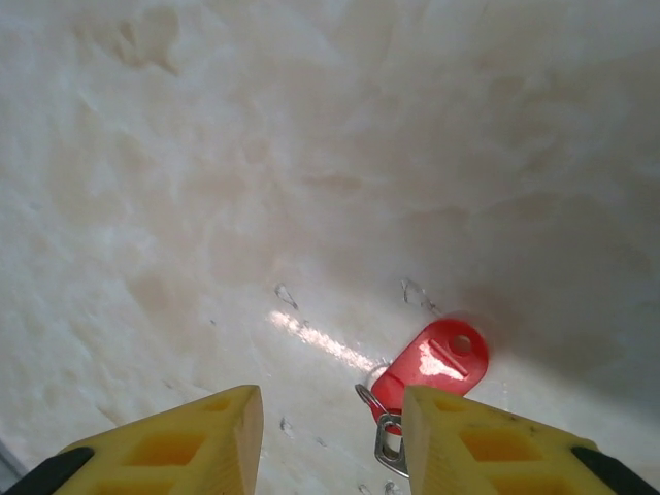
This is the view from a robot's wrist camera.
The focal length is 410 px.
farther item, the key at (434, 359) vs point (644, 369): The key at (434, 359).
